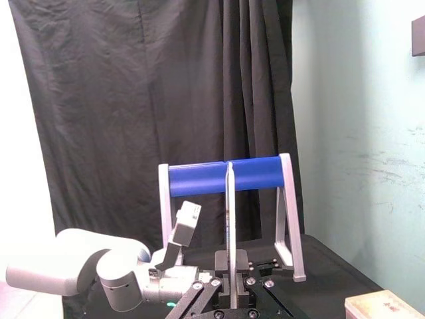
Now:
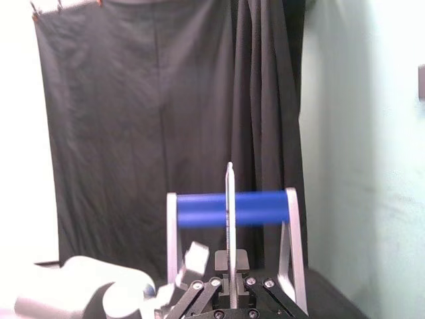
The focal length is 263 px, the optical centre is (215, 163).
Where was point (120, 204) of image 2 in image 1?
[114, 186]
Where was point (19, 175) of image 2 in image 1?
[8, 162]
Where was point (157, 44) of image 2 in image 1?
[142, 18]
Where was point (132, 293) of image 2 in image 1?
[126, 258]
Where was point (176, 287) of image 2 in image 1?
[169, 243]
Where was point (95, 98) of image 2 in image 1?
[81, 79]
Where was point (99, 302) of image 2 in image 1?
[93, 270]
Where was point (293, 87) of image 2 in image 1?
[283, 54]
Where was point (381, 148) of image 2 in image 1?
[374, 112]
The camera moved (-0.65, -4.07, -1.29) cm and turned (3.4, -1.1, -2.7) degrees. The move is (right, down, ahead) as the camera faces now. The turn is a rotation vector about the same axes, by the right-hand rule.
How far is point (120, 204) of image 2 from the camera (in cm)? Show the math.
Match in image 1: (114, 186)
Lens distortion: small
With the camera's turn undone = (114, 186) rotated by (-3.4, 1.1, 2.7) degrees = (118, 197)
Disparity in y = 197 - 204 = -7 px, too small to triangulate
Estimated depth: about 137.1 cm
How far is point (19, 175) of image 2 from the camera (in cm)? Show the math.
Match in image 1: (8, 162)
Lens distortion: small
With the camera's turn undone = (8, 162) rotated by (-3.4, 1.1, 2.7) degrees = (16, 168)
Disparity in y = 168 - 175 = -7 px, too small to triangulate
Estimated depth: about 139.9 cm
